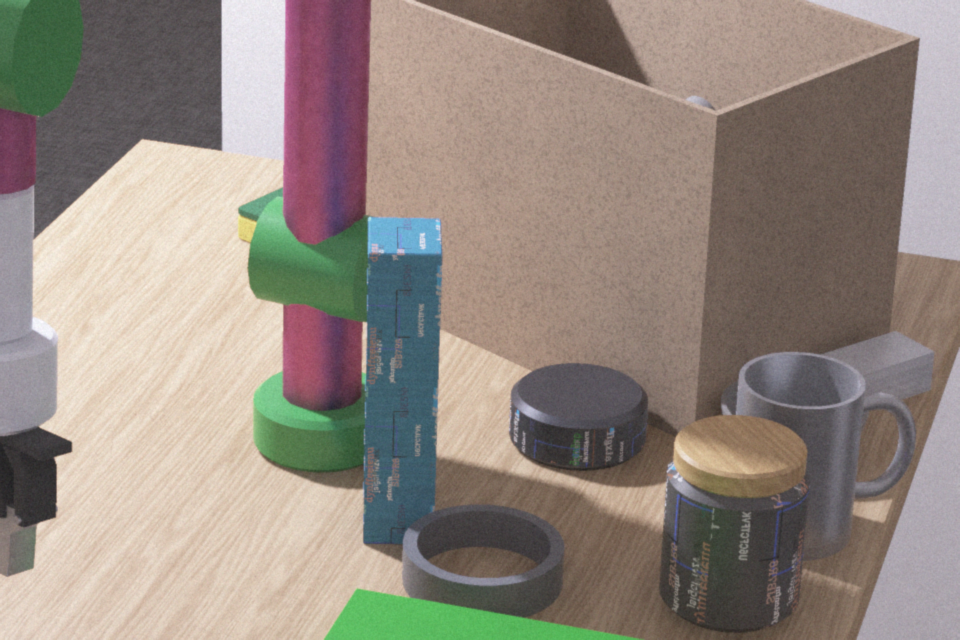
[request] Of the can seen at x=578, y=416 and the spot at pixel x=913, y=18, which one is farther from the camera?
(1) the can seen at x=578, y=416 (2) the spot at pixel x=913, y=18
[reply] 2
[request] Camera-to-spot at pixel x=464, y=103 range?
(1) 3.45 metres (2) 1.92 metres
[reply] 2
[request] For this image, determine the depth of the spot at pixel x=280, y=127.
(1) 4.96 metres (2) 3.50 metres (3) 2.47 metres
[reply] 3
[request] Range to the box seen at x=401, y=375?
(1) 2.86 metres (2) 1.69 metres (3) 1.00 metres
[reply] 2
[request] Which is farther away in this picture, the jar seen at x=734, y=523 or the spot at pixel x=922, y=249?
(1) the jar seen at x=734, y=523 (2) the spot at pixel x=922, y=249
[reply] 2
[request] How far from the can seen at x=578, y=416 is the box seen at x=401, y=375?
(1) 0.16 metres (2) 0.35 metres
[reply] 1
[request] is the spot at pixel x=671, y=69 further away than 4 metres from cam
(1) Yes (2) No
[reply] 2
